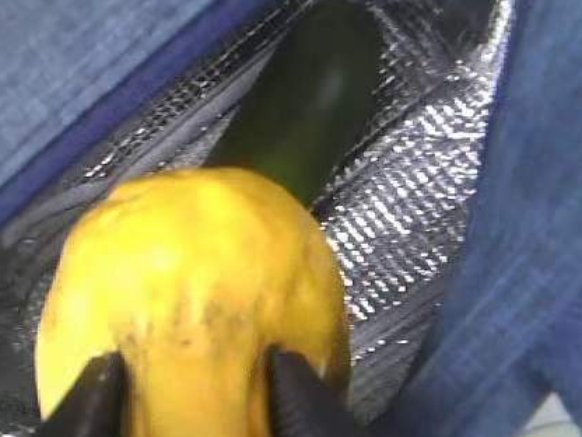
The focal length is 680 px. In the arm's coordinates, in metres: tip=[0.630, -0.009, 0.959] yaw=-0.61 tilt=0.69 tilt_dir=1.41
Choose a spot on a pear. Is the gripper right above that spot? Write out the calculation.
Pear: pixel (190, 348)
Spot straight below the gripper: (193, 396)
Offset right in the image ~ 0.005 m
Offset up in the image ~ 0.007 m
Image right, in the arm's axes = (cos(yaw), sin(yaw)) = (cos(-0.61), sin(-0.61)) = (0.820, -0.573)
Image up, in the arm's axes = (-sin(yaw), cos(yaw)) = (0.573, 0.820)
Move = offset right * image right + offset up * image up = 0.005 * (0.820, -0.573) + 0.007 * (0.573, 0.820) = (0.008, 0.003) m
Goal = tip + move = (0.630, -0.009) + (0.008, 0.003) = (0.638, -0.006) m
Distance to move = sqrt(0.008**2 + 0.003**2) = 0.009 m
Lined up (within 0.02 m)? 0.009 < 0.02, so yes
